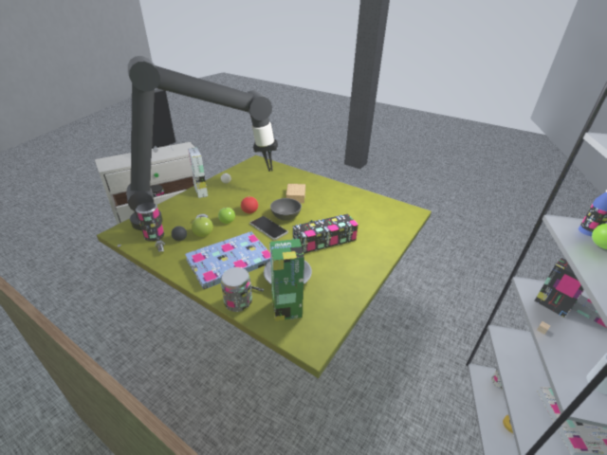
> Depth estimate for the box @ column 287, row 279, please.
The box @ column 287, row 279 sits about 84.4 centimetres away.
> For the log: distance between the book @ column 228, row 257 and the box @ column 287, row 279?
Roughly 32.3 centimetres.
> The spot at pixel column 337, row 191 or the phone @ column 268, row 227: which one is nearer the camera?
The phone @ column 268, row 227 is closer to the camera.
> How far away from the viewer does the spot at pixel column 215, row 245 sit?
114.6 centimetres, roughly.
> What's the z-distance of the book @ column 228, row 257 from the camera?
109.7 centimetres from the camera.
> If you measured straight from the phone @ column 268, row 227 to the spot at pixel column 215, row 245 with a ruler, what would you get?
I'd say 20.5 centimetres.
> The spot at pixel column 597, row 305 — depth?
Maybe 84.1 centimetres.
